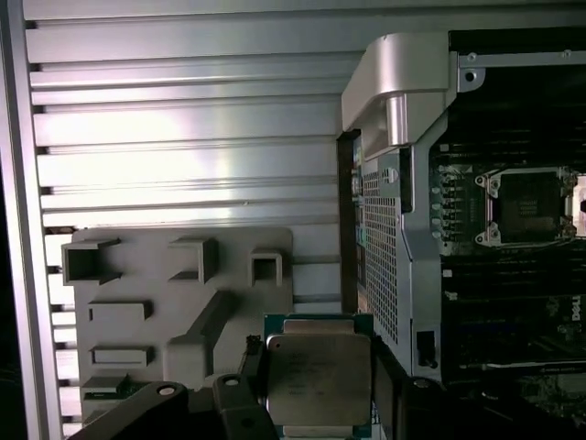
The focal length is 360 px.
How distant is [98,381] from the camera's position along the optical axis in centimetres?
35.3

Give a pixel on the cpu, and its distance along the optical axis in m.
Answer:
(318, 376), 0.146 m

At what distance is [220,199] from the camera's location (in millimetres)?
358

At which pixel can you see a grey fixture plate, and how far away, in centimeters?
(183,302), 35.9 centimeters

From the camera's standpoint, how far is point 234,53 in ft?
1.139

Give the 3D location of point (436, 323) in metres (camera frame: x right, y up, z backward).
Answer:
(0.079, -0.052, -0.196)

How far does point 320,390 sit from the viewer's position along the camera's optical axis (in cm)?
14.6

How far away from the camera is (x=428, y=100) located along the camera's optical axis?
7.44 inches

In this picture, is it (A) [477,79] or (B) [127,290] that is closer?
(A) [477,79]

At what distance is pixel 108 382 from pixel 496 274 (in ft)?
1.278

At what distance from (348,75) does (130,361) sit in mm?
350

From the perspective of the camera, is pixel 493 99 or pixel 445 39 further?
pixel 493 99

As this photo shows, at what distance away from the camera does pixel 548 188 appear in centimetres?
33.8

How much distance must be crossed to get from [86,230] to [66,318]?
0.094 m

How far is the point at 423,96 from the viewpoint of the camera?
189 millimetres

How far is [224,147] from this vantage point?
0.354m

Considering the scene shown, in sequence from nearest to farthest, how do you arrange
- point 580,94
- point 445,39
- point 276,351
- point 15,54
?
point 276,351 < point 445,39 < point 580,94 < point 15,54

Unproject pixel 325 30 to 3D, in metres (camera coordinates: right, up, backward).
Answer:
(0.033, 0.188, -0.346)

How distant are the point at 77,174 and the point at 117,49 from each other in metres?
0.127
